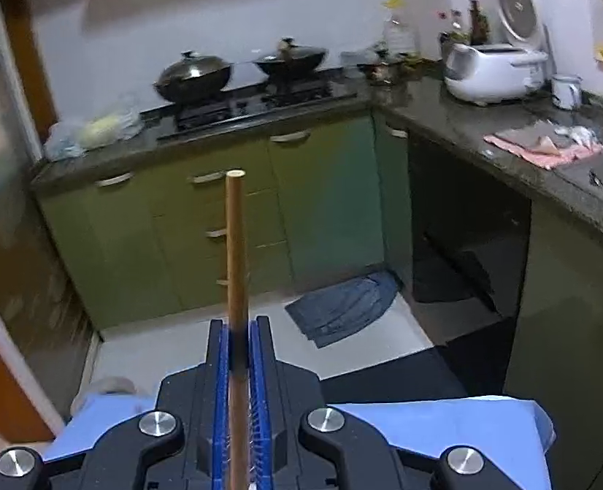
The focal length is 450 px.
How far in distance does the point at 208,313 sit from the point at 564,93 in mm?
1578

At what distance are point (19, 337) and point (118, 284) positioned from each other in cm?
56.0

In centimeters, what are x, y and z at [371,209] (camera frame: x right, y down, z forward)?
(28.1, -14.1, 178.6)

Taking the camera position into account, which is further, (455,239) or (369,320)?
(369,320)

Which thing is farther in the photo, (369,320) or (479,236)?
(369,320)

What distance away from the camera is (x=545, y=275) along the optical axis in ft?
2.72

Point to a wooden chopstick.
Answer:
(236,257)

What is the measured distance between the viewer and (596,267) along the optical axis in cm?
66.3

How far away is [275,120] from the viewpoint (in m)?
1.52

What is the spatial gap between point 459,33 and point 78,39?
1.62m

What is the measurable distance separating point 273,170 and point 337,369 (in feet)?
2.46

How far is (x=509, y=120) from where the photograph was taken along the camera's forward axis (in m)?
1.10

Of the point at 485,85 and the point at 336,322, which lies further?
the point at 336,322

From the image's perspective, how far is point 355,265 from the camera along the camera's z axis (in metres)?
1.91

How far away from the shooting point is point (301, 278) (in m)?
1.88

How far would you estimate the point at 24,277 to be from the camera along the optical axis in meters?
1.27

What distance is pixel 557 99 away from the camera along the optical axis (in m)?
1.15

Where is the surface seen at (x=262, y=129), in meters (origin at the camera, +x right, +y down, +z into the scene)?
(-0.130, -0.399, 1.522)
